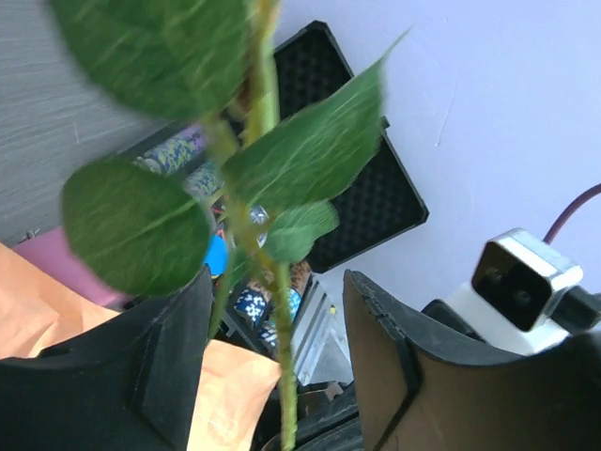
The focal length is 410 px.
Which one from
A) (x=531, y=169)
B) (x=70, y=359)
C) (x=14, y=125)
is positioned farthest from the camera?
(x=531, y=169)

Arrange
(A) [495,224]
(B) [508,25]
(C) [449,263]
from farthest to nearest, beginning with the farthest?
(C) [449,263], (A) [495,224], (B) [508,25]

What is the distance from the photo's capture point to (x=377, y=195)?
0.618 m

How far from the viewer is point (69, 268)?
0.289 meters

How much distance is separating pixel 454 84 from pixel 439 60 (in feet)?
0.125

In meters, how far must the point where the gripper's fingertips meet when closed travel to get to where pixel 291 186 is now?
0.041

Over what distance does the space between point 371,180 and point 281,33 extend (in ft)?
0.838

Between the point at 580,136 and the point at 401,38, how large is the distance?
0.268m

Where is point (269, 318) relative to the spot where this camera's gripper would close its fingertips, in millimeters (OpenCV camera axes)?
(-31, 104, 384)

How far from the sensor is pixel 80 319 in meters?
0.294

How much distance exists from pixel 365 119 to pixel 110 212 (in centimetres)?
7.9

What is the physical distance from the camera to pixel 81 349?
7.1 cm

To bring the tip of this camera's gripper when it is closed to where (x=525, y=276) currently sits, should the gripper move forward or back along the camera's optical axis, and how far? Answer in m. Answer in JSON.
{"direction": "forward", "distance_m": 0.062}

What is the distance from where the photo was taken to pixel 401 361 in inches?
3.10

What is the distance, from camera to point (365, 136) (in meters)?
0.123

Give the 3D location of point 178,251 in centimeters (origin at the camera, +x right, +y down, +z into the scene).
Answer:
(-3.6, 0.8, 11.7)

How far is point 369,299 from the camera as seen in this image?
0.111m

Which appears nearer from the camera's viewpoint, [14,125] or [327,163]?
[327,163]

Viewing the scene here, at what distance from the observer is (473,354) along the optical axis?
0.234 feet

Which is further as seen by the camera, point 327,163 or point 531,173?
point 531,173

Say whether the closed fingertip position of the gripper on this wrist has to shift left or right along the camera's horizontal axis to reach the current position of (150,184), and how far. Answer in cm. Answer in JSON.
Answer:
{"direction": "left", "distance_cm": 3.2}

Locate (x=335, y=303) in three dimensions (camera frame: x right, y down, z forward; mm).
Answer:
(68, 155, 802)

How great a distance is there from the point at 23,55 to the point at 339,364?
663mm

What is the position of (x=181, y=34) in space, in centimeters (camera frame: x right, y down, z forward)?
(-2.9, -4.6, 9.6)

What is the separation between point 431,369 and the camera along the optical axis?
64 millimetres

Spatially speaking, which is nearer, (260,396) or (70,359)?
(70,359)

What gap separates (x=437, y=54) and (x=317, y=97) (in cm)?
16.9
